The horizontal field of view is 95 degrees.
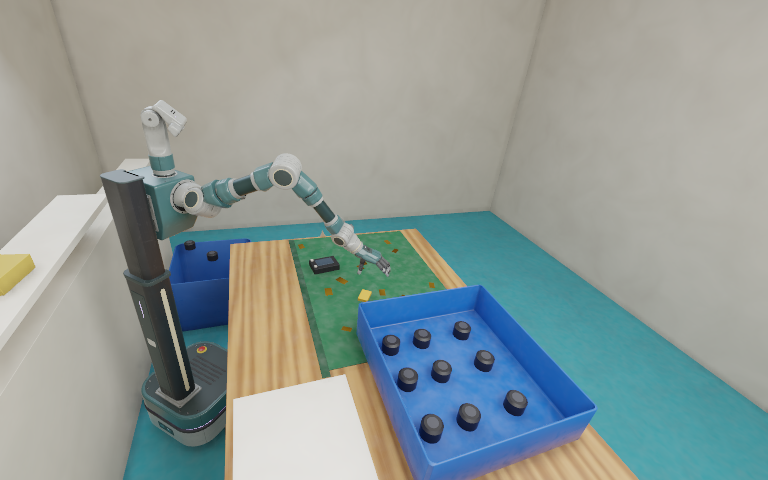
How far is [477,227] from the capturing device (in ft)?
13.38

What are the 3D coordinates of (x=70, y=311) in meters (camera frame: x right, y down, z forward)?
(-1.099, 0.251, 1.231)

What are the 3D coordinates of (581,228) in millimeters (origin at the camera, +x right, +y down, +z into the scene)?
(1853, -108, 3296)

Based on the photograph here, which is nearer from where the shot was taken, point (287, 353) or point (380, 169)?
point (287, 353)

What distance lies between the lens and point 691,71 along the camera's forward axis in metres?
2.39

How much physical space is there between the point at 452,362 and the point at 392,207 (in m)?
2.85

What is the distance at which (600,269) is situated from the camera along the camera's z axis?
124.02 inches

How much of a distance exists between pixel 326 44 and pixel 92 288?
252.9 centimetres

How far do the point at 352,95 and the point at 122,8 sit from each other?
1.75 meters

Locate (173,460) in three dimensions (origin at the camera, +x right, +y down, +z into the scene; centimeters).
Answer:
(-96.5, 101.0, 161.0)

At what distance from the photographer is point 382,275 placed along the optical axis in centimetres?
175.7

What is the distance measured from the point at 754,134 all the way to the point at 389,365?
2.61 m

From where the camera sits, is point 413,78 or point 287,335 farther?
point 413,78

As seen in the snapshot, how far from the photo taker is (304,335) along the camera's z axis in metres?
1.36

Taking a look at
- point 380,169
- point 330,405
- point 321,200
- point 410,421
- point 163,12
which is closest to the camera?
point 410,421

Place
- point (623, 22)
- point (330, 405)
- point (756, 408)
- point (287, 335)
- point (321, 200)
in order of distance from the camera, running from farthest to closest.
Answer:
point (623, 22), point (756, 408), point (287, 335), point (321, 200), point (330, 405)

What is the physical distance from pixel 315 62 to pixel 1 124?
2.07 metres

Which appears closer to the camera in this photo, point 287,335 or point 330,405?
point 330,405

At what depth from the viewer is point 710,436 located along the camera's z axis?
1993mm

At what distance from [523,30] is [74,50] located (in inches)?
149.66

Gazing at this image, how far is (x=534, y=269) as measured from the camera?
3388 millimetres

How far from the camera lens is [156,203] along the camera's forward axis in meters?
1.20

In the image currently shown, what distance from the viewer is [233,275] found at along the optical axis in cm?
164.6
